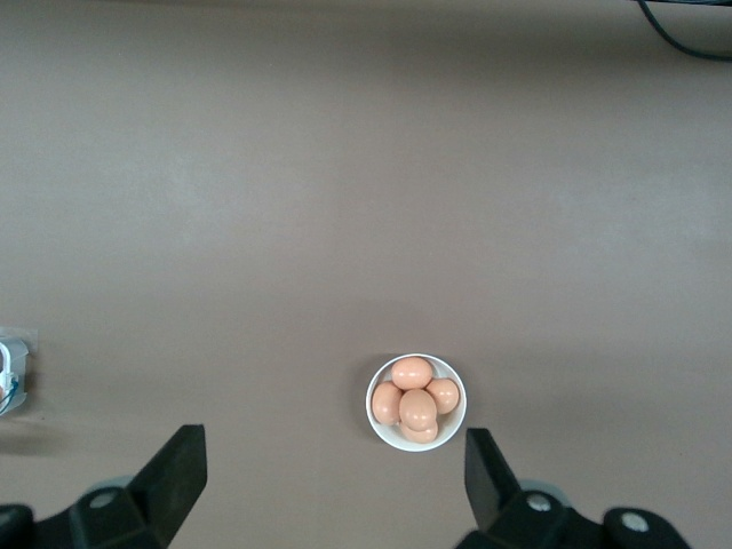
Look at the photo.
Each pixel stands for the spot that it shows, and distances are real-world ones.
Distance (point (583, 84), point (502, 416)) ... 43.5 cm
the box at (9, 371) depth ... 54.4 cm
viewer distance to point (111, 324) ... 57.1 cm
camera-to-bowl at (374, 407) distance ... 52.7 cm
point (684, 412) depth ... 57.1 cm
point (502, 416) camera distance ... 57.2 cm
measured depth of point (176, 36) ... 55.0 cm
